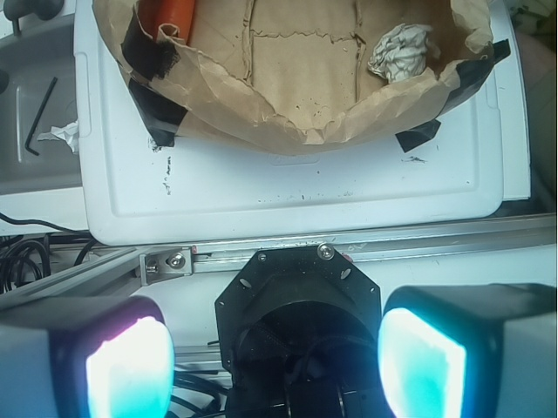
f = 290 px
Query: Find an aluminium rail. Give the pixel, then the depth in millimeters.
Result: (366, 246), 279 mm
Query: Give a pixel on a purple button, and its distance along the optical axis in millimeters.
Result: not in frame
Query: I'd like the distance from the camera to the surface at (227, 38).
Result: about 291 mm
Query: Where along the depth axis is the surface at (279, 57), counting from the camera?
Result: about 291 mm
